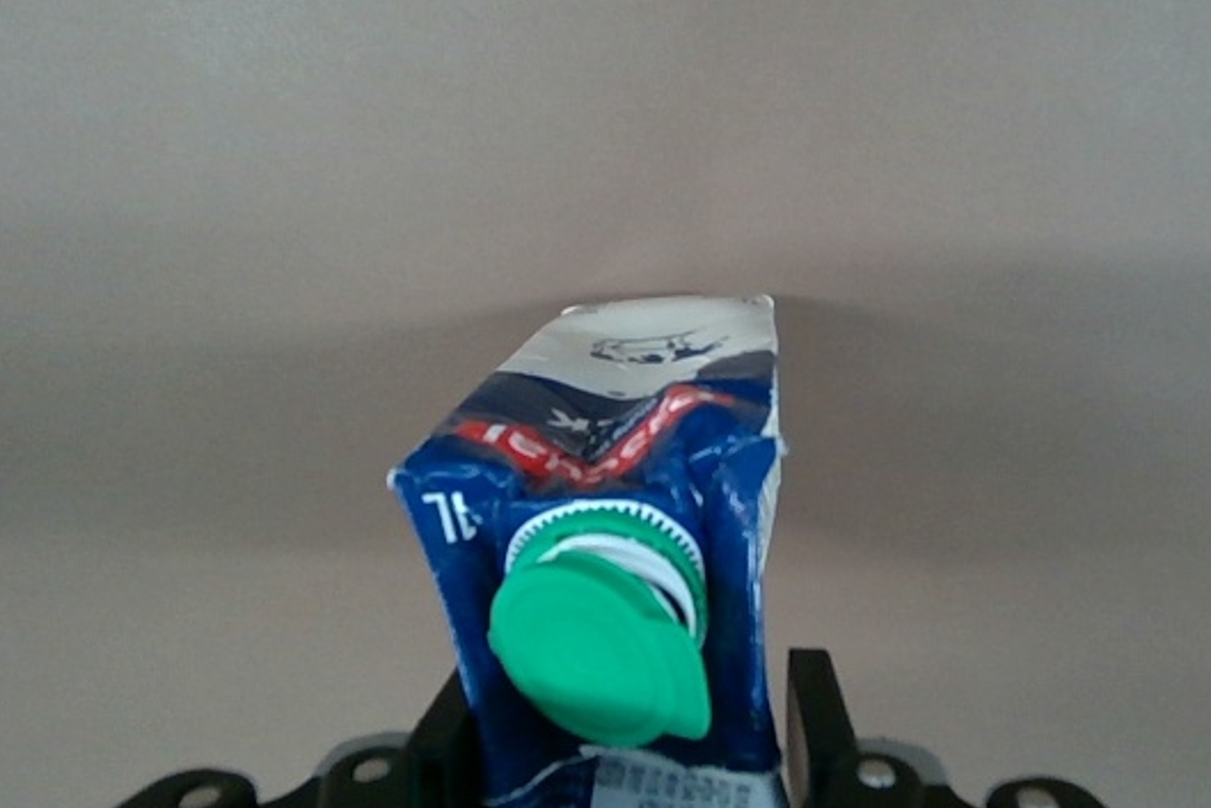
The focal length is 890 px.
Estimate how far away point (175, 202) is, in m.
0.321
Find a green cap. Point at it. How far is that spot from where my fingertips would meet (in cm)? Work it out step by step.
Where the fingertips would meet: pixel (655, 696), depth ≈ 16.4 cm
Green cap: pixel (587, 644), depth ≈ 12.7 cm
Forward = object depth − fingertip depth = 12.7 − 16.4 = -3.7 cm
Right of the fingertips ≈ -0.7 cm
Down from the fingertips ≈ -2.1 cm
Straight-line distance = √(forward² + right² + down²) = √((-3.7)² + (-0.7)² + (-2.1)²) = 4.3 cm
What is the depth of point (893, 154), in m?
0.326
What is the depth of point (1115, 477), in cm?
36.5
